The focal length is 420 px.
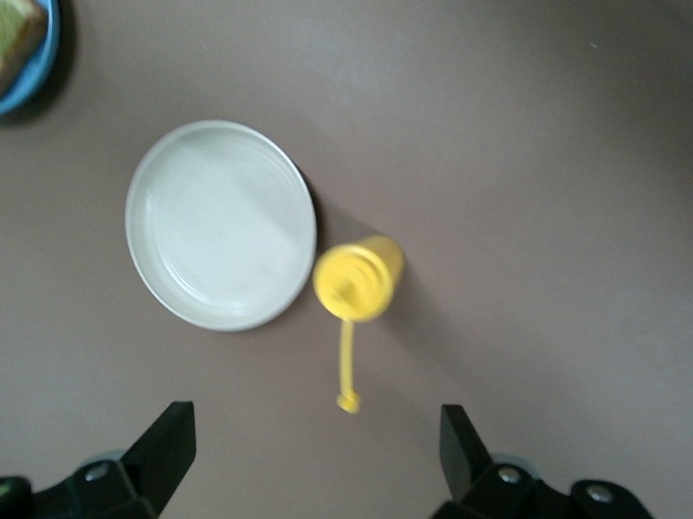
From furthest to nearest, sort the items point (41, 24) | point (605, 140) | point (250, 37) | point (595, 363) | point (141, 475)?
1. point (41, 24)
2. point (250, 37)
3. point (595, 363)
4. point (605, 140)
5. point (141, 475)

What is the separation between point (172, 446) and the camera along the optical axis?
0.131m

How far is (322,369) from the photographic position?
42.4 cm

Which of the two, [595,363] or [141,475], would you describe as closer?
[141,475]

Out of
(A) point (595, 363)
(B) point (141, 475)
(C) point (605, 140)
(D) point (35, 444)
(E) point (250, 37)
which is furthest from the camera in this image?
(D) point (35, 444)

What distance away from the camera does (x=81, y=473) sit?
0.104m

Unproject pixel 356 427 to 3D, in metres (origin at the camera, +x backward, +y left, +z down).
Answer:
(-0.424, -0.008, 0.169)

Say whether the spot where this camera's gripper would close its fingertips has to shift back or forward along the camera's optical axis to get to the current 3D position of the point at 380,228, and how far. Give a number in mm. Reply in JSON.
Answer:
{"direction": "forward", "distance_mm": 230}

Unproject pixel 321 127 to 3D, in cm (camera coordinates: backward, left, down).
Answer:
(-39.4, 2.7, -12.6)

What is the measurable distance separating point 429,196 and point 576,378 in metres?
0.212

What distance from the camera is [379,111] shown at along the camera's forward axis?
1.250 feet

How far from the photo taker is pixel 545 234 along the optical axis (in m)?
0.365

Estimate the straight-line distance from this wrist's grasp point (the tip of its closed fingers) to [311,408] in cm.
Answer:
28.5

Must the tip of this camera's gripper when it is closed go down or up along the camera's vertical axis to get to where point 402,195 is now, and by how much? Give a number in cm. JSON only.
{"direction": "up", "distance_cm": 12.1}

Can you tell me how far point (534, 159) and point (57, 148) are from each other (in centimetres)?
49.0

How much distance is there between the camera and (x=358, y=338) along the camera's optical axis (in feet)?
1.352

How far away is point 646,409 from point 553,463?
9.5 centimetres

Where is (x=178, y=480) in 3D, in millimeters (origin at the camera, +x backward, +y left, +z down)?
(-135, 56, 72)

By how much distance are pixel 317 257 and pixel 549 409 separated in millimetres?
258

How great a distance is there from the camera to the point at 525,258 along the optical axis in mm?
371

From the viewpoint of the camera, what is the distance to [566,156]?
13.94 inches

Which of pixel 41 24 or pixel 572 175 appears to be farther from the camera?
pixel 41 24

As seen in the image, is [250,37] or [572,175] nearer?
[572,175]

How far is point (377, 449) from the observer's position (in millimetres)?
422

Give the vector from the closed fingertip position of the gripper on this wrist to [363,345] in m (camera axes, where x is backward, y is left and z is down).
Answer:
(-0.248, -0.025, 0.023)

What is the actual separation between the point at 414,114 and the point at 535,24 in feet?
0.397

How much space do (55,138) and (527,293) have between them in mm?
514
